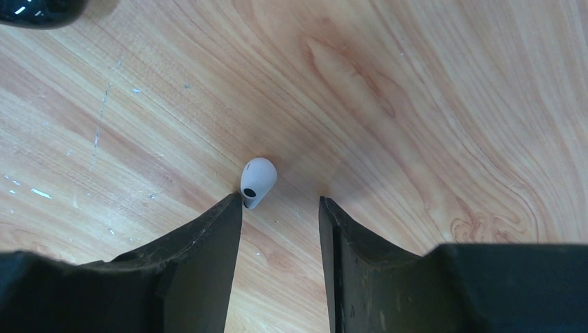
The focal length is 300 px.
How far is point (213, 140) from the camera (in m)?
0.129
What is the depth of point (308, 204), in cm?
15.3
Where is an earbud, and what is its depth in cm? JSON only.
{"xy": [260, 173], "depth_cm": 12.8}
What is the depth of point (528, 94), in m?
0.118
